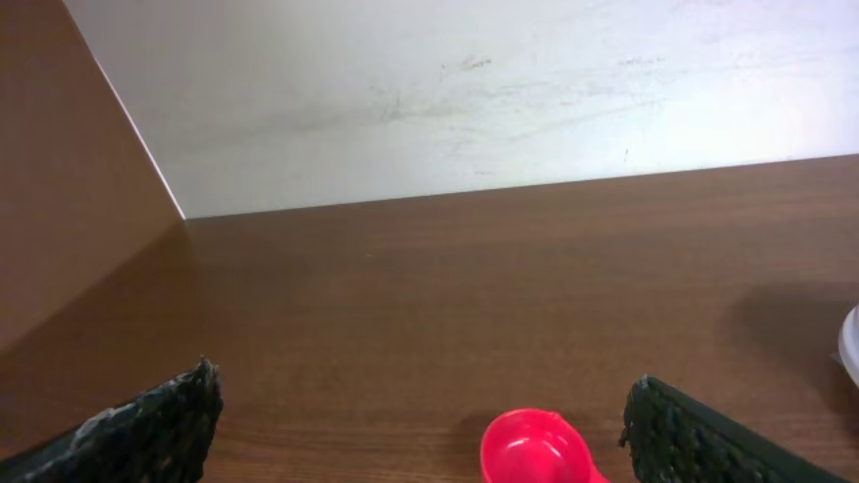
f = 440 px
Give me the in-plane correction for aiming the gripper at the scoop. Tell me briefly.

The offset is 6.3 centimeters right and 15.4 centimeters down.

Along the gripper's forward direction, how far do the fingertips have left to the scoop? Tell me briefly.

Around 10.7 centimeters forward.

